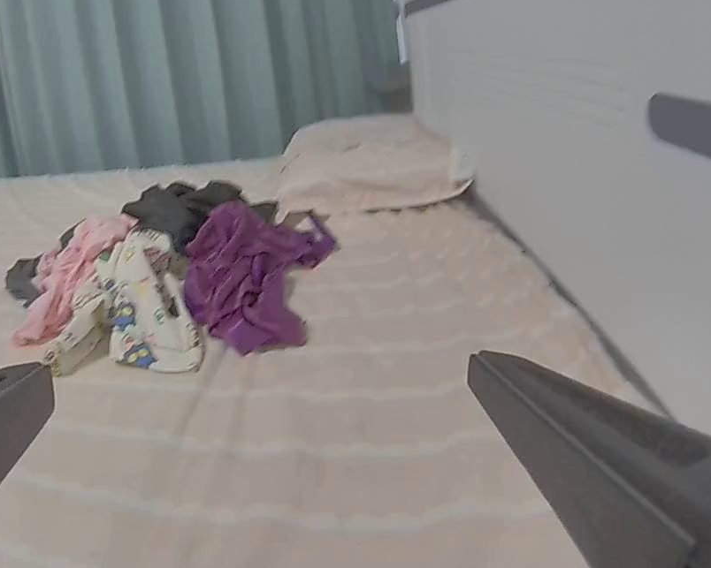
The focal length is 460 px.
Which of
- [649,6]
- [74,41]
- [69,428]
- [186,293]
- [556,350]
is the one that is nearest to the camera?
[649,6]

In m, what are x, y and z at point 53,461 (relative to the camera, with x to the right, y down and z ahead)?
(-0.254, 0.177, 0.359)

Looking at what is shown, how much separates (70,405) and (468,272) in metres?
0.46

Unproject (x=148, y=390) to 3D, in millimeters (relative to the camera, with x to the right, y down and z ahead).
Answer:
(-198, 114, 435)

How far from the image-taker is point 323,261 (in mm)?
610

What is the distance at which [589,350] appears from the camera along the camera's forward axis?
447 millimetres

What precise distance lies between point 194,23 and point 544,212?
1.45m

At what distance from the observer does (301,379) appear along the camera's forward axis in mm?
451

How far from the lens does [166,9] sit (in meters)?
1.39

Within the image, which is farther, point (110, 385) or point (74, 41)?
point (74, 41)

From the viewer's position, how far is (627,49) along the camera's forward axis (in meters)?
0.37

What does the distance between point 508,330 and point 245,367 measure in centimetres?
26.7

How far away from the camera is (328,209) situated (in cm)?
72.3

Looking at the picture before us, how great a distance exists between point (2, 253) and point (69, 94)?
128.2 centimetres

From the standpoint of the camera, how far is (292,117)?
5.480 ft

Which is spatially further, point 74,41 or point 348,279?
point 74,41

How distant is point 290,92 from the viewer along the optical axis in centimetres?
162.2

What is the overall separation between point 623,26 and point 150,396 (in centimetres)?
57.0

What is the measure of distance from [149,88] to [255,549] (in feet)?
5.67

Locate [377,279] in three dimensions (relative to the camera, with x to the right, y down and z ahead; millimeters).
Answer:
(26, -5, 573)

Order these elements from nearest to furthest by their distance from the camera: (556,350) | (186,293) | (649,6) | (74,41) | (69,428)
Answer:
(649,6) < (69,428) < (556,350) < (186,293) < (74,41)

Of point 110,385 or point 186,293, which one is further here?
point 186,293

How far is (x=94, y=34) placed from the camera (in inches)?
54.97
